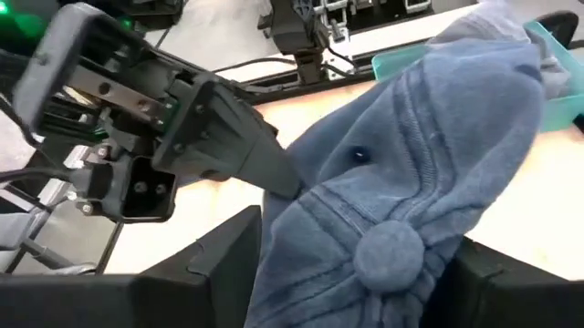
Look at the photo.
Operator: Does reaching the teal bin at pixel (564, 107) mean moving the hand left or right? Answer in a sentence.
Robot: Aligning the TCP with the teal bin at pixel (564, 107) requires a shift to the right.
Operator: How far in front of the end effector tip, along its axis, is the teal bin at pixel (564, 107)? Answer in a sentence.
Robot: The forward distance from the fingertips along the approach axis to the teal bin at pixel (564, 107) is 271 millimetres.
